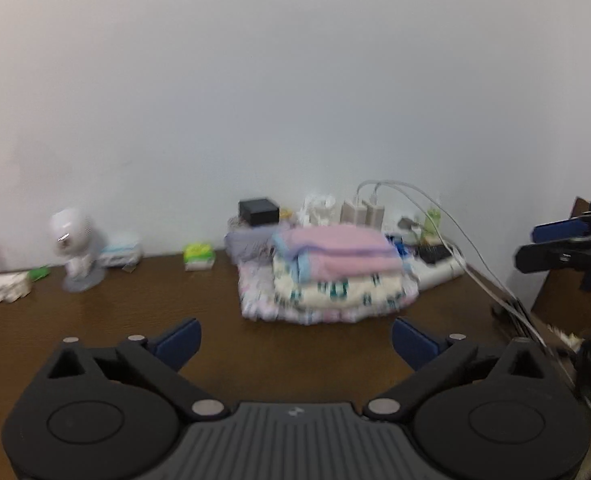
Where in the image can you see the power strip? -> (x=439, y=272)
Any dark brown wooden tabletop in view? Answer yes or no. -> yes
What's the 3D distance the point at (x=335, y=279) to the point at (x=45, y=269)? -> about 20.0 inches
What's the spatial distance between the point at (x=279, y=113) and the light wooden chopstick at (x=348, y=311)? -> light wooden chopstick not found
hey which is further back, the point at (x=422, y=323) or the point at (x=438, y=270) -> the point at (x=438, y=270)
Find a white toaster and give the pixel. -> can't see any white toaster
